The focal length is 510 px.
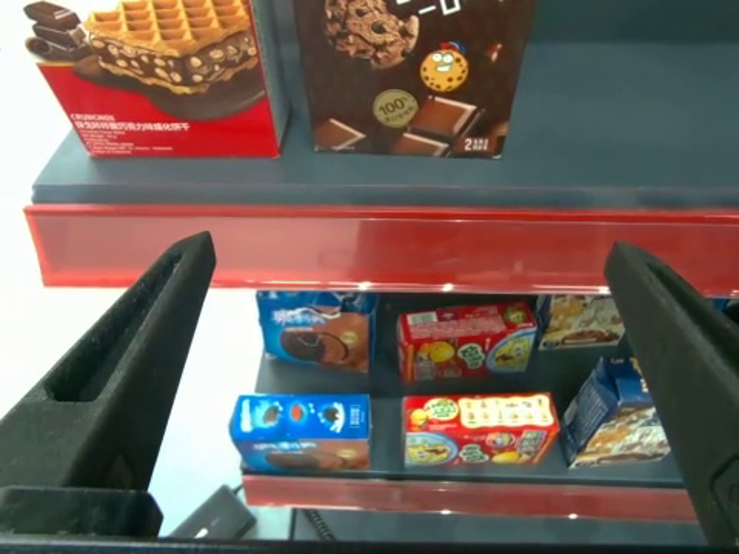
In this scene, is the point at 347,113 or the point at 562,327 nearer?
the point at 347,113

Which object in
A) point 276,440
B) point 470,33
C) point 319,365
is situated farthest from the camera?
point 319,365

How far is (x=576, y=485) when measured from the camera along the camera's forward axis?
0.500m

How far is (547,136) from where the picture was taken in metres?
0.244

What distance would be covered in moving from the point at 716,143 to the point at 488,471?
37.7cm

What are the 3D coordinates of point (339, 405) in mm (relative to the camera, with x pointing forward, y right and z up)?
(481, -29, -123)

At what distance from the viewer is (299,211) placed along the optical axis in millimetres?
222

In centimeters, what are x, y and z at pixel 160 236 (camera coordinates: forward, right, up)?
(23.0, -9.5, 1.9)

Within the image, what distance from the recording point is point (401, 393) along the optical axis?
1.862 feet

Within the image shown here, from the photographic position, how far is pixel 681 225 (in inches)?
8.47

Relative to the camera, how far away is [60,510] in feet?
0.204

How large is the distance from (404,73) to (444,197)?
55 mm

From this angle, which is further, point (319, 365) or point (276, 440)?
point (319, 365)

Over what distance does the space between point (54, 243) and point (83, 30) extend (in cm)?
9.7

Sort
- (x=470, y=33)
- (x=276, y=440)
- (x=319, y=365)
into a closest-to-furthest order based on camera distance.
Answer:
(x=470, y=33)
(x=276, y=440)
(x=319, y=365)

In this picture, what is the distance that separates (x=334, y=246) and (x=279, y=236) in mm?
25

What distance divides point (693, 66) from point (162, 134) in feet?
0.940

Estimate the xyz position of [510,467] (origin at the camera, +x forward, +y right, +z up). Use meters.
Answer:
(0.509, 0.144, -0.194)

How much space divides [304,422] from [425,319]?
0.165m

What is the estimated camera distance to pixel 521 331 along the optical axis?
525 mm

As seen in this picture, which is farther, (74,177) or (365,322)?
(365,322)

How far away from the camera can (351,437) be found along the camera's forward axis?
0.465m

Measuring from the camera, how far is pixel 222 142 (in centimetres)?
23.3
